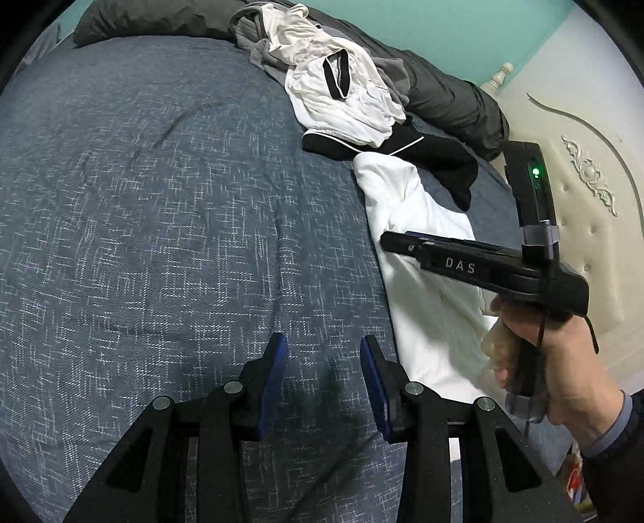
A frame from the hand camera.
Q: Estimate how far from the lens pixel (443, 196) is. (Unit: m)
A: roughly 0.425 meters
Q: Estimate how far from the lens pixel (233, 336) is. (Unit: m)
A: roughly 0.144 meters
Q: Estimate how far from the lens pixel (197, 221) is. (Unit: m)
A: roughly 0.165 meters
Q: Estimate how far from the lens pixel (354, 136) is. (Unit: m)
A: roughly 0.284 meters
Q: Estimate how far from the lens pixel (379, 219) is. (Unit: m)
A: roughly 0.253 meters
